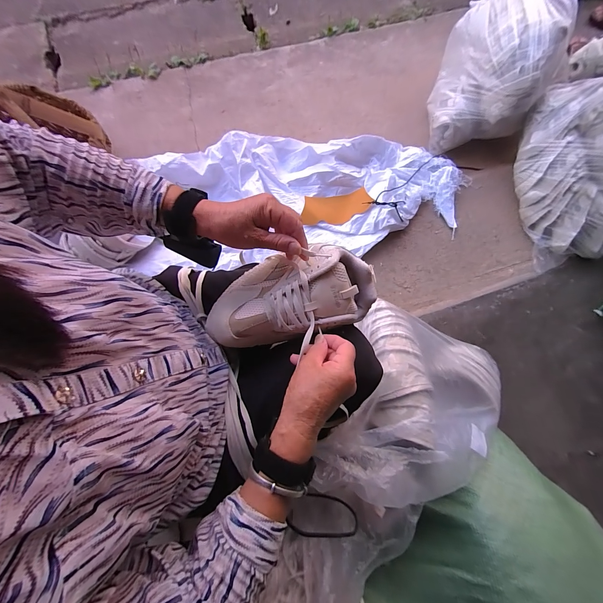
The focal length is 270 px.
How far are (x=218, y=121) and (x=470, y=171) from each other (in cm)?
94.8

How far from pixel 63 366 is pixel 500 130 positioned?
1277 millimetres

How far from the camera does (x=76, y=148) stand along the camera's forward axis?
28.1 centimetres

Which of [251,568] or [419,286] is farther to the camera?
[419,286]

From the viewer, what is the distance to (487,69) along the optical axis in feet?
2.783

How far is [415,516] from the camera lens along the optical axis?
50.6 centimetres

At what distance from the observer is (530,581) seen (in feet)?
1.453

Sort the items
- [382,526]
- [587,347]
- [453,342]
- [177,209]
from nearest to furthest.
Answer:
[177,209] < [382,526] < [453,342] < [587,347]

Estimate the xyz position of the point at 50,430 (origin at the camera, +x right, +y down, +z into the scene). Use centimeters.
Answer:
(-15.9, 8.2, 17.3)

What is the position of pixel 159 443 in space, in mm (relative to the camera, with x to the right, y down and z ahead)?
(-124, 124, 239)

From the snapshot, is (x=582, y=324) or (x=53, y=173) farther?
(x=582, y=324)

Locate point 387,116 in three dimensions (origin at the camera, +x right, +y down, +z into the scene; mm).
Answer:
(332, -711, 1048)

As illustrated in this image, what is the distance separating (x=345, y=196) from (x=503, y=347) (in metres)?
0.676

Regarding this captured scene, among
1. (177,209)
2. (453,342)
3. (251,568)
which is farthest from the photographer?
(453,342)

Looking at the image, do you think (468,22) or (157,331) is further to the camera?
(468,22)

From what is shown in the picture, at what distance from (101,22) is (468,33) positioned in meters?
1.472

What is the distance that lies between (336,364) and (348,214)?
66.9 centimetres

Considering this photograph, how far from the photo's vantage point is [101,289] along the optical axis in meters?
0.243

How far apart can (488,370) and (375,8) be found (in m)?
1.583

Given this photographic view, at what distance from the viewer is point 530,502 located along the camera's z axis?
0.507m

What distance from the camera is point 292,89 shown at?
1062mm

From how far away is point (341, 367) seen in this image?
305 millimetres

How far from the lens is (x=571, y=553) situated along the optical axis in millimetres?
451
